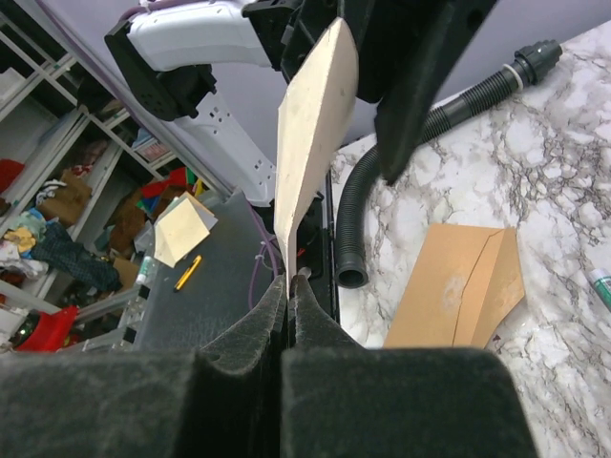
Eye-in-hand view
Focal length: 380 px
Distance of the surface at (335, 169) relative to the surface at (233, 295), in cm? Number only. 34.8
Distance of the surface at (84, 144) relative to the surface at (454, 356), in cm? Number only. 315.2
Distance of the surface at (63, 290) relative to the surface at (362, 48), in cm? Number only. 255.6
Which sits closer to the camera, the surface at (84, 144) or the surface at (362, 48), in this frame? surface at (362, 48)
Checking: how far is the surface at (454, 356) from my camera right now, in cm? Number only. 3.4
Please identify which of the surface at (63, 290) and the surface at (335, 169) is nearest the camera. surface at (335, 169)
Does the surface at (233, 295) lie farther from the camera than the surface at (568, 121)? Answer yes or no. yes
